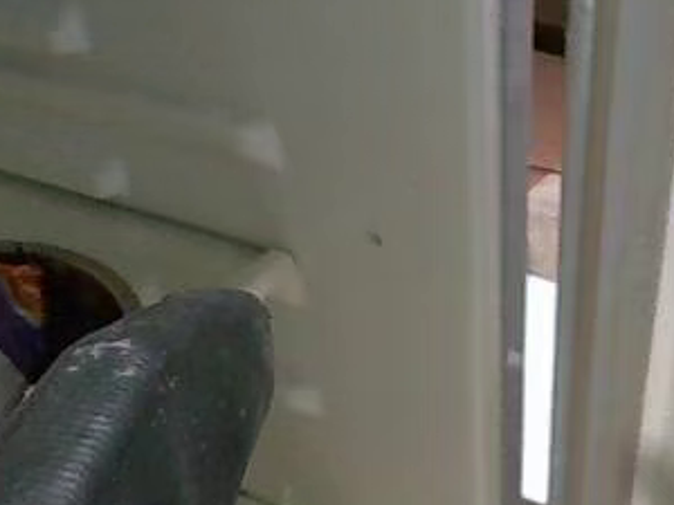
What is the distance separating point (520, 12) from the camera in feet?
0.888

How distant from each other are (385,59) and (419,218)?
61mm

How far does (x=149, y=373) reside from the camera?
7.6 centimetres

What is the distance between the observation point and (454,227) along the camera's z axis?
0.326 metres

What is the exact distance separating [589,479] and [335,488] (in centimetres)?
14.7

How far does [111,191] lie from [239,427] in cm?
34.1

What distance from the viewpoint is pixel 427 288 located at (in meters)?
0.350

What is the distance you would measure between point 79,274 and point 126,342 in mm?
261

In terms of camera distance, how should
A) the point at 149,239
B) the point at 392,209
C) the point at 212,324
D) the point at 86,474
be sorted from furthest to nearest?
the point at 149,239, the point at 392,209, the point at 212,324, the point at 86,474

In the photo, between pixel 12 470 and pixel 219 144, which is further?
pixel 219 144

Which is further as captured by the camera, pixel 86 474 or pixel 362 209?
pixel 362 209

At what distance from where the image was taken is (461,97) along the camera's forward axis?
0.966ft

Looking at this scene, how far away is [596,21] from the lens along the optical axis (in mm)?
251

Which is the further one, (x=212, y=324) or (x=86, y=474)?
(x=212, y=324)

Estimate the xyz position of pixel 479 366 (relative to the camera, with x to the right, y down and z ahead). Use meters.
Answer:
(0.057, 0.046, 0.358)

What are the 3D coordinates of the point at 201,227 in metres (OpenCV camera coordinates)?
(-0.056, -0.010, 0.403)

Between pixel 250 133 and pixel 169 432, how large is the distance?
28.7 cm

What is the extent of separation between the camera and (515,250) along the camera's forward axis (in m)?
0.320

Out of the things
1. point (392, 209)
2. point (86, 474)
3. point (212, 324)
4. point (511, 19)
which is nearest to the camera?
point (86, 474)

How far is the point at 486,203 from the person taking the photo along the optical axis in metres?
0.313

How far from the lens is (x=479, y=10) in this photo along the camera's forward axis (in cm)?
27.4

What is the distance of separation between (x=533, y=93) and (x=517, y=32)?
0.065ft

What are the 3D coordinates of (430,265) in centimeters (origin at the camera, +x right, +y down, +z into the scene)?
(3.5, 0.5, 34.3)
